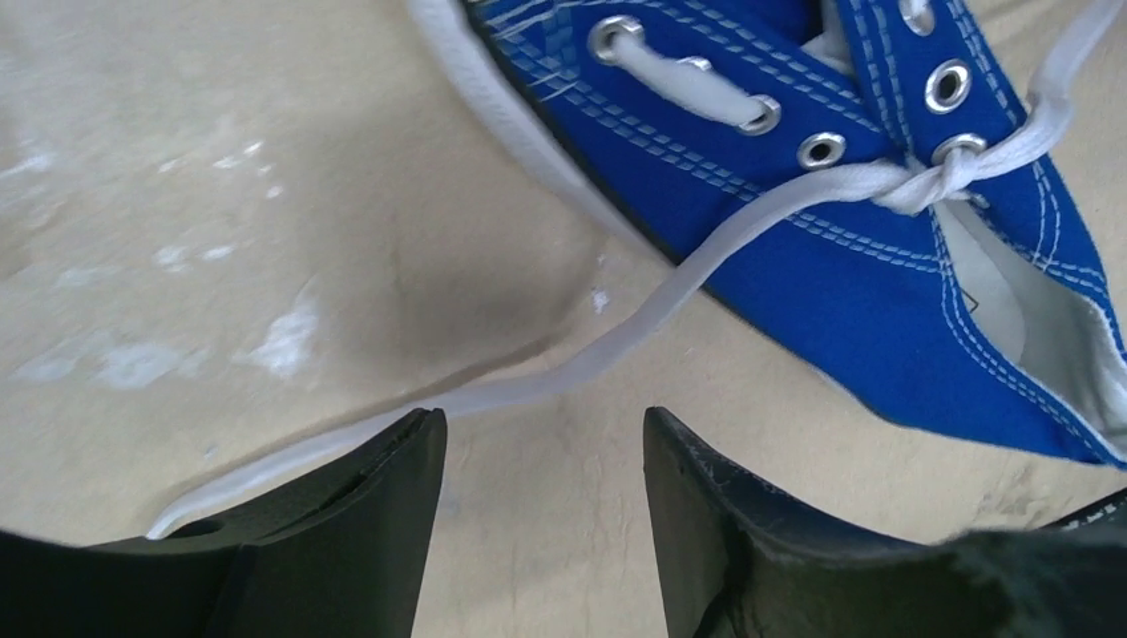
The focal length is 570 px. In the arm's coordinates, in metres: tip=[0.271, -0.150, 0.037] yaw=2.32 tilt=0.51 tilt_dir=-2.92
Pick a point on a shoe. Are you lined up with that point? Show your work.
Shoe: at (800, 142)
Going straight down, the gripper lands at: (519, 370)
Error right in the picture ≈ 0.053 m
Error up in the picture ≈ 0.070 m
Picture right, in the arm's axes = (cos(yaw), sin(yaw)) = (cos(2.32), sin(2.32)) = (-0.681, 0.732)
Picture up, in the arm's axes = (-sin(yaw), cos(yaw)) = (-0.732, -0.681)
Move = error right * picture right + error up * picture up = 0.053 * (-0.681, 0.732) + 0.070 * (-0.732, -0.681) = (-0.087, -0.009) m
Target = tip + move = (0.271, -0.150) + (-0.087, -0.009) = (0.184, -0.159) m
Distance to move = sqrt((-0.087)^2 + (-0.009)^2) = 0.087 m
Lined up (within 0.02 m)? 0.087 >= 0.02, so no
